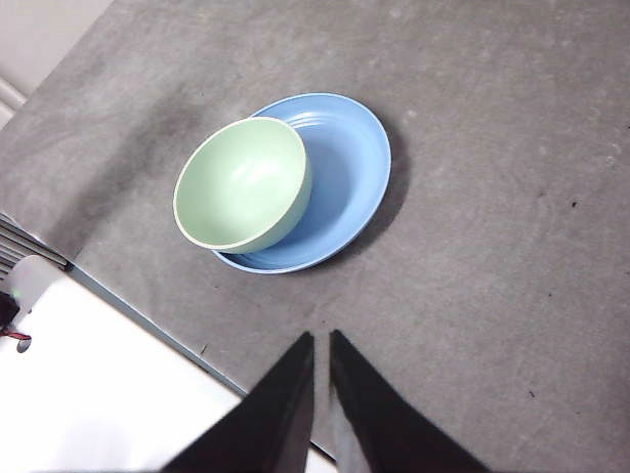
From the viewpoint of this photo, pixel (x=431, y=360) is 13 in away.
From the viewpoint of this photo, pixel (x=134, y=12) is 28 in away.
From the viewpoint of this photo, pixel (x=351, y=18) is 21 in away.
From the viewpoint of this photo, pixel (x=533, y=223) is 14 in away.
